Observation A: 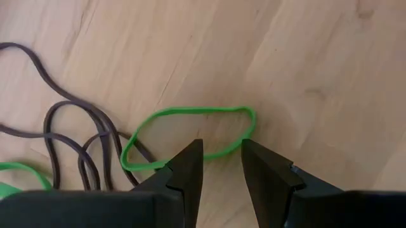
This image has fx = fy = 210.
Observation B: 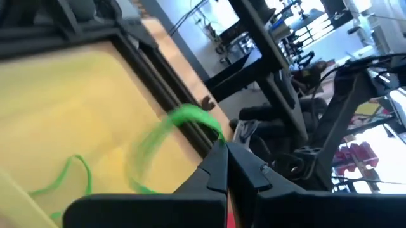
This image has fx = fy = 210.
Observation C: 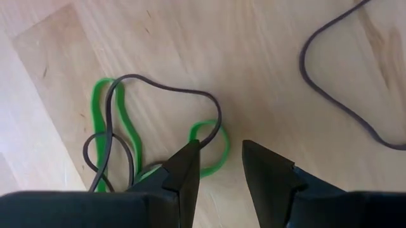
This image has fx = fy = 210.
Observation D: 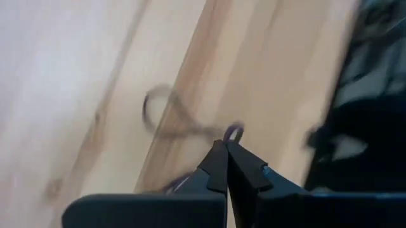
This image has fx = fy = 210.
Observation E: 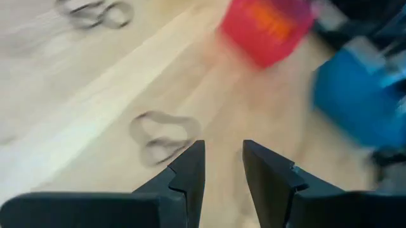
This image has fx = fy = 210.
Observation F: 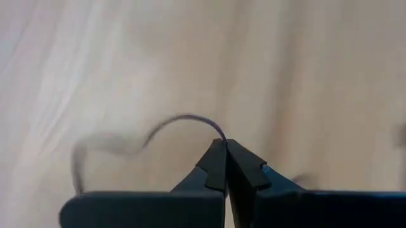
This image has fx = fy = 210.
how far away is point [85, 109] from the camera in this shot Approximately 15.5 cm
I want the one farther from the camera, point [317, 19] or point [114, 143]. Point [317, 19]
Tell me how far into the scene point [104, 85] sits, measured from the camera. Approximately 15.8 cm
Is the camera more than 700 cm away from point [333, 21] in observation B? No
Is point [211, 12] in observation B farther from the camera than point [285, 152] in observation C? Yes
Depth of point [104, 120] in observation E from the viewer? Approximately 22.3 cm
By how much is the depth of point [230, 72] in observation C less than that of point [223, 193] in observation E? 13.9 cm
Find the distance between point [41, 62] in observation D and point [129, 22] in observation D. Approximately 6.5 cm
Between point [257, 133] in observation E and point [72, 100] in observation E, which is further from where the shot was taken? Point [257, 133] in observation E
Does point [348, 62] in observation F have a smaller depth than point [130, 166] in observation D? No
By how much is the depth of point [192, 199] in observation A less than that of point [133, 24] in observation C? 4.6 cm
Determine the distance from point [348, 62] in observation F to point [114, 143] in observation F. Approximately 22.5 cm
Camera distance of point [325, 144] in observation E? Approximately 37.5 cm
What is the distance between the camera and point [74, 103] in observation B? Approximately 22.1 cm
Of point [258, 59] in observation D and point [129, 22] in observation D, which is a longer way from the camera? Point [258, 59] in observation D
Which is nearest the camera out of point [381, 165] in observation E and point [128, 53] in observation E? Point [128, 53] in observation E
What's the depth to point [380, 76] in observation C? Approximately 10.5 cm
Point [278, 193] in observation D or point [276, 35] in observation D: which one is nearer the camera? Point [278, 193] in observation D
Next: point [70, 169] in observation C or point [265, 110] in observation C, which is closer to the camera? Point [265, 110] in observation C
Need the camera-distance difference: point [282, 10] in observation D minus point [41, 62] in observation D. Approximately 7.6 cm
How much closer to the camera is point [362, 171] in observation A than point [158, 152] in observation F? 5.1 cm
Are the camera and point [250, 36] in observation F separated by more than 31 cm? No
